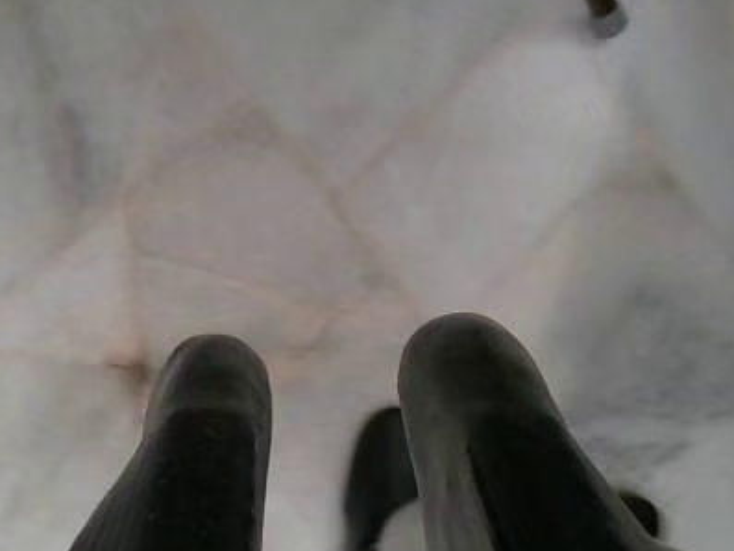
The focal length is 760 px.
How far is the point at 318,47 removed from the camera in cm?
66.2

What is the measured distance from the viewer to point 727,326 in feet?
2.299

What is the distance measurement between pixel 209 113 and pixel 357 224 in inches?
6.21

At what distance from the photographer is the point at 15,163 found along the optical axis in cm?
61.1

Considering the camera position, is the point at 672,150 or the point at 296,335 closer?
the point at 296,335

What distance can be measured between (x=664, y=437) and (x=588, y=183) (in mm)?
233

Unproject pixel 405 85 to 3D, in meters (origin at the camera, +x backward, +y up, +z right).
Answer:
(-0.672, 0.163, 0.032)

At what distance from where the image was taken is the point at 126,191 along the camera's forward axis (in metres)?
0.624

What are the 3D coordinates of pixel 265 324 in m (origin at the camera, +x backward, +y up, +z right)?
(-0.635, -0.042, -0.088)

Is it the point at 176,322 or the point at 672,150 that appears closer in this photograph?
the point at 176,322

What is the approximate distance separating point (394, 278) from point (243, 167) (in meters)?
0.161

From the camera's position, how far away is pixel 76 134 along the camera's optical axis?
62.1cm

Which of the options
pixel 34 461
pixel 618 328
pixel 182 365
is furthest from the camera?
pixel 618 328

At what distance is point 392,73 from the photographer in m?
0.671

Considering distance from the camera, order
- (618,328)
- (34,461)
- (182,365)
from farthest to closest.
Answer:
(618,328) > (34,461) > (182,365)

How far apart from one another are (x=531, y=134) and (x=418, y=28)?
0.135 m

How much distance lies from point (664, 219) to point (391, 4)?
306 mm

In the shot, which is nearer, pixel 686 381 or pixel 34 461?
pixel 34 461

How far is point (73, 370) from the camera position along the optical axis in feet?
1.984

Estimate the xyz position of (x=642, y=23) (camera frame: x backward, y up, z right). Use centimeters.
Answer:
(-71.4, 22.3, 24.2)

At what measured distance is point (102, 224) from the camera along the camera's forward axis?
0.618m

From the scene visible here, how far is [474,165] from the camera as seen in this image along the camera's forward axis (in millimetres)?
676

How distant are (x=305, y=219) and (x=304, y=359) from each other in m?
0.120
